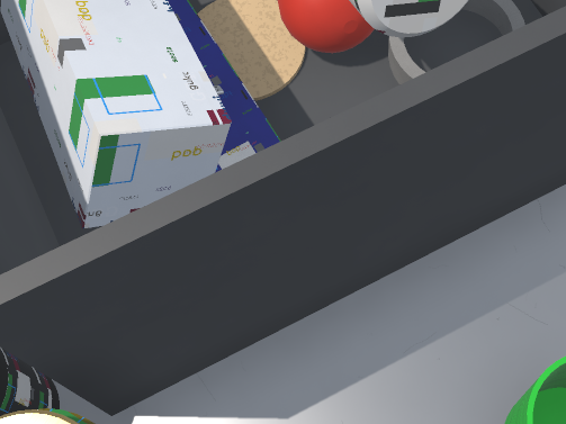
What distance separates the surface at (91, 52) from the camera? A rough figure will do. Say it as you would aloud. Forty-seven centimetres.
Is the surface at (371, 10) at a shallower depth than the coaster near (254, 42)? Yes.
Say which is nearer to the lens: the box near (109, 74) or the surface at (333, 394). The box near (109, 74).
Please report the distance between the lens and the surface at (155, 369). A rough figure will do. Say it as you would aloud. Fifty-one centimetres.
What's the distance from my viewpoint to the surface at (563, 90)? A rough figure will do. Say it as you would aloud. Forty-three centimetres.
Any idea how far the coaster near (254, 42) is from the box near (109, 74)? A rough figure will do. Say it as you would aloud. Twenty centimetres.
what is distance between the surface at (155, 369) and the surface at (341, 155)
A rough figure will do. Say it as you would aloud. Twenty centimetres.
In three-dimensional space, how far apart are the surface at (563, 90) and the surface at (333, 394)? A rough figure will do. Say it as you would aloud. Twenty-three centimetres.
